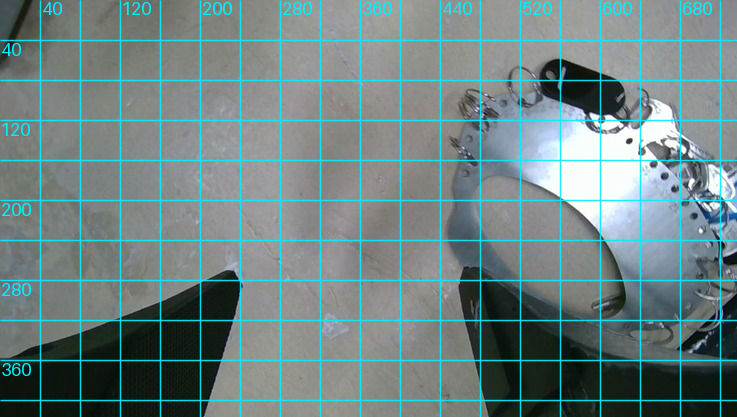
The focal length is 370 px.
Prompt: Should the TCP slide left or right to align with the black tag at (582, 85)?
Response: It's right for the black tag at (582, 85).

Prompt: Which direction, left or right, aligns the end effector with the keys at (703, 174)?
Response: Easy: right.

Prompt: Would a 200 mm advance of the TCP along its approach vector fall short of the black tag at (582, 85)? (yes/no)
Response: No

